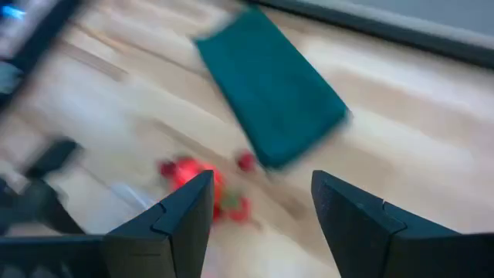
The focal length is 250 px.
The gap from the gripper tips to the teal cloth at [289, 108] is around 0.22 metres.
